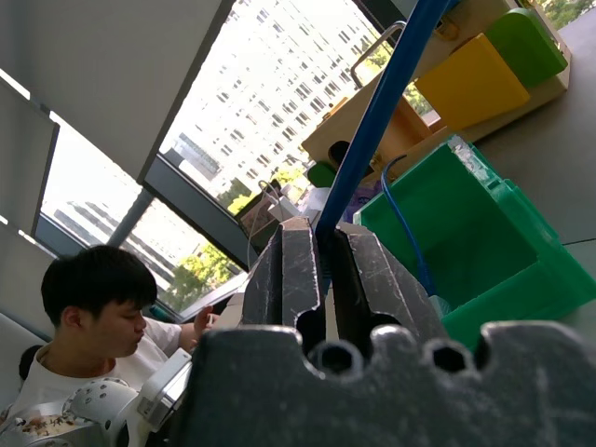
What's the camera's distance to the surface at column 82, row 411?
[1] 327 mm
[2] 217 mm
[1]
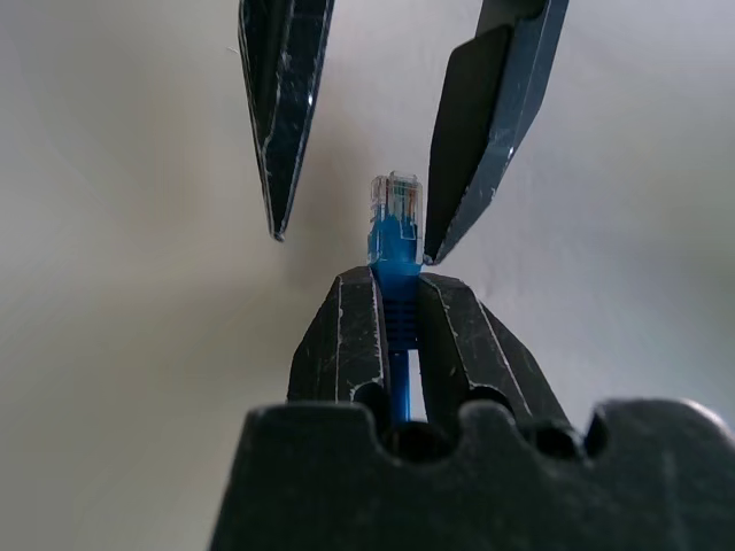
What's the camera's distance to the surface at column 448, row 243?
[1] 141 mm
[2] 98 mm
[2]
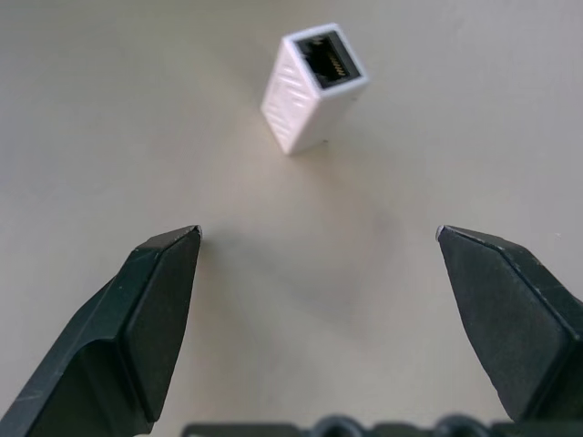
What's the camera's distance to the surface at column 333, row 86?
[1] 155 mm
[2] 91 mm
[2]
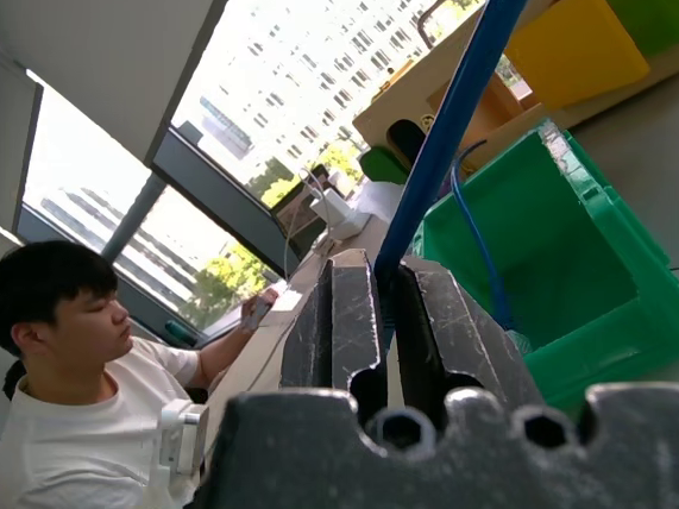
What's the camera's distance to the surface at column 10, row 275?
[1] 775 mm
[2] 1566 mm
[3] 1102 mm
[1]
